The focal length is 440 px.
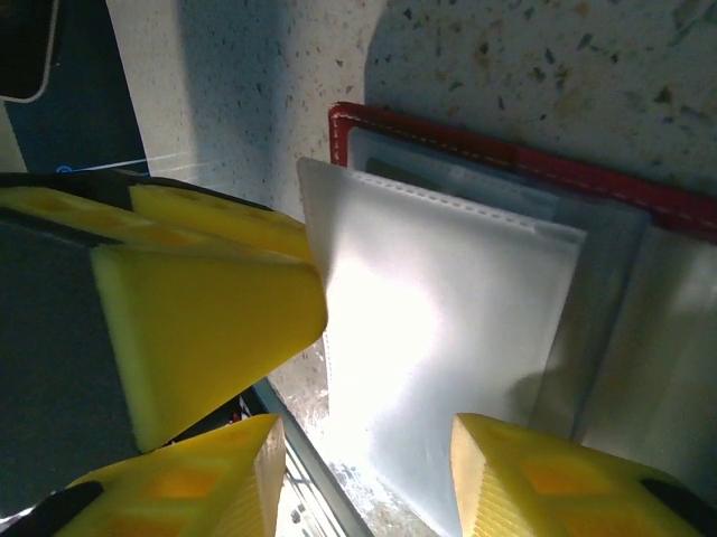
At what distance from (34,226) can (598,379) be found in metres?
0.096

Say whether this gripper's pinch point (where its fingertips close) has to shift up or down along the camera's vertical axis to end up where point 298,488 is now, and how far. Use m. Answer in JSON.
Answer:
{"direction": "down", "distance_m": 0.118}

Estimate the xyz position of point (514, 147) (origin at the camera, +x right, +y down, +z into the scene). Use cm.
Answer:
(2.8, -2.2, 7.8)

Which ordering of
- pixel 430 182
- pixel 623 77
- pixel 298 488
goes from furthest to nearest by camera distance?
pixel 298 488 → pixel 430 182 → pixel 623 77

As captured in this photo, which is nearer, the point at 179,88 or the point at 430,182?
the point at 430,182

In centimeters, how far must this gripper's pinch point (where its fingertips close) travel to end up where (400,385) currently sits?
2.2

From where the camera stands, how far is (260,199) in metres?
0.207

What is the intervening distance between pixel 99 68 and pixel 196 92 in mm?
368

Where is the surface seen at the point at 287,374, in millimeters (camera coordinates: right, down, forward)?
(-43, 60, 259)

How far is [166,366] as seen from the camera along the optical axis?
0.073 meters

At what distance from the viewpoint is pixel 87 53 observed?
19.74 inches

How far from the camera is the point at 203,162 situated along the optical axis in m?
0.283

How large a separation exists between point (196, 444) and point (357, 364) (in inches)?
2.24

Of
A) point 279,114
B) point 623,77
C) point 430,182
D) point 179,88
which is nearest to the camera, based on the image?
point 623,77

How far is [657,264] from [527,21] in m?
0.044

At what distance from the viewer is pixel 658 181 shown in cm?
6.1

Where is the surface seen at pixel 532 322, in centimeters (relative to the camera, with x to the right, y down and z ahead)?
(3.0, 0.9, 7.6)

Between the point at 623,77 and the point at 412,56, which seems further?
the point at 412,56

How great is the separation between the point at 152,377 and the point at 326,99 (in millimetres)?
94

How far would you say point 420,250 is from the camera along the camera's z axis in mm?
89

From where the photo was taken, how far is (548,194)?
69 mm

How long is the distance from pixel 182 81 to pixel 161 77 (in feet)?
0.210

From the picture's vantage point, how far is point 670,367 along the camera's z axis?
6.5cm

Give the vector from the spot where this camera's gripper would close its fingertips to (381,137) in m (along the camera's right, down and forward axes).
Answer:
(0.003, -0.066, 0.008)

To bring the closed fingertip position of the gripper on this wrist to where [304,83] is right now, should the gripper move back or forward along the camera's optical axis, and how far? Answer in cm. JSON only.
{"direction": "forward", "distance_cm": 4.7}

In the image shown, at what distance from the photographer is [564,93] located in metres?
0.069

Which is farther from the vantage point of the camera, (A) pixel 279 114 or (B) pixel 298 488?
(B) pixel 298 488
